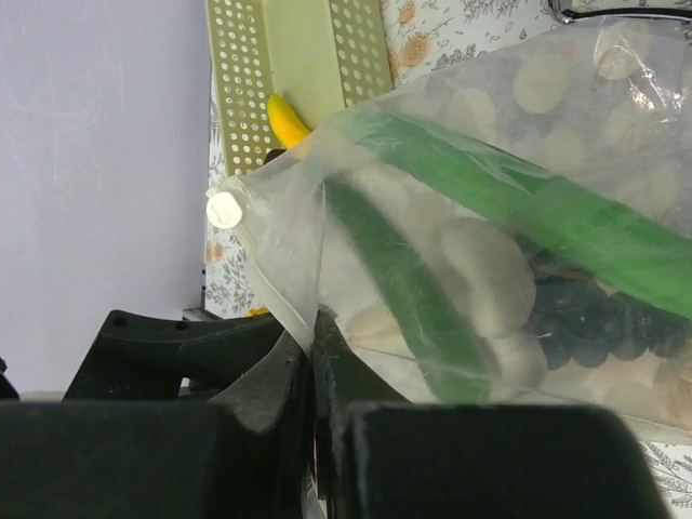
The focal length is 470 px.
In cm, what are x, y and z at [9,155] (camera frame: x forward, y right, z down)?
(63.4, -48.2, -14.9)

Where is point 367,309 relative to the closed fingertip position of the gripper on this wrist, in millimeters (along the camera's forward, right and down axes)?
(63, 20, 3)

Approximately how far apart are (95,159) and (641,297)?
735 mm

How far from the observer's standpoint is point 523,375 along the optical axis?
27.9 cm

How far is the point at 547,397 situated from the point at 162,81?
74.7 centimetres

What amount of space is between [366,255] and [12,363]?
710 mm

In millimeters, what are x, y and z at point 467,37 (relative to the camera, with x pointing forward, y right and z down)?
(402, 102, -187)

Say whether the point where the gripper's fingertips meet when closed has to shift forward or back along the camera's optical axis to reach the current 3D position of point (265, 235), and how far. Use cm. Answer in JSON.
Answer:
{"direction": "forward", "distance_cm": 2.4}

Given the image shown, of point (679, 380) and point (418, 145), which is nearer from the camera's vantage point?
point (418, 145)

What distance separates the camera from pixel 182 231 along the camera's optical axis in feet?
2.73

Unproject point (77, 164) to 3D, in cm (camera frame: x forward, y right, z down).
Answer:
(69.7, -41.7, -14.7)

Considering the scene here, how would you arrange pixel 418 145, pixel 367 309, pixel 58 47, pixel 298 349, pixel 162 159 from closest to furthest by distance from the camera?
pixel 298 349 → pixel 367 309 → pixel 418 145 → pixel 58 47 → pixel 162 159

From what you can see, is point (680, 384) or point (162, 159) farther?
point (162, 159)

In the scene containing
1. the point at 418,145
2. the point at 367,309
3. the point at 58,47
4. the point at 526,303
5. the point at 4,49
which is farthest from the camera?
the point at 58,47

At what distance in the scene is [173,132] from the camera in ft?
2.60

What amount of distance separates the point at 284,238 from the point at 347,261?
41 mm

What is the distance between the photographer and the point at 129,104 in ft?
2.41

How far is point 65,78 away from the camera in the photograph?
0.67 metres

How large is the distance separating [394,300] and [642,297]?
18.2cm

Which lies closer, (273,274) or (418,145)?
(273,274)

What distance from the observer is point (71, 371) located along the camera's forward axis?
737 mm

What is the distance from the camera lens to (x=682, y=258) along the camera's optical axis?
29.7 cm

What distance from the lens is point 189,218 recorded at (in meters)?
0.84

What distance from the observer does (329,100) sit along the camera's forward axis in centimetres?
52.7

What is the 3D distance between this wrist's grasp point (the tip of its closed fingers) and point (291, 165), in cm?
8.6

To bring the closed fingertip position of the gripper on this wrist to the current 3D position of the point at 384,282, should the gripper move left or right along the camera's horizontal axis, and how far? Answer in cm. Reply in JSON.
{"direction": "right", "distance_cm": 2.8}

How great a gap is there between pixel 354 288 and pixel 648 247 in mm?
208
